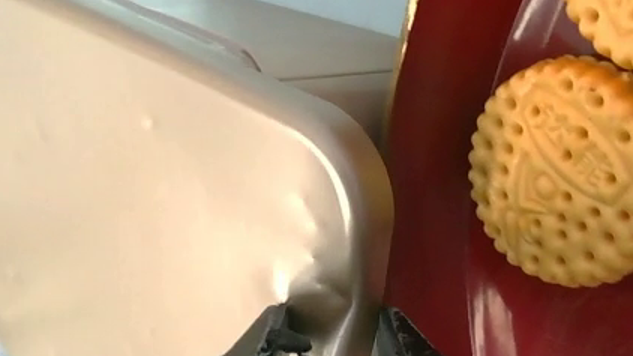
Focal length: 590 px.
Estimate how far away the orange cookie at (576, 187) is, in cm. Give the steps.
Real size ≈ 4.6 cm
Endpoints: (576, 57), (576, 286)
Size in the image = 286 − 57 = 229 px
Distance from the camera = focal length × real size / size in the image = 590 × 4.6 / 229 = 11.9 cm
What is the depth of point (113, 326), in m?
0.205
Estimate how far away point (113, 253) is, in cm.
18.8
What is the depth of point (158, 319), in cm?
18.3
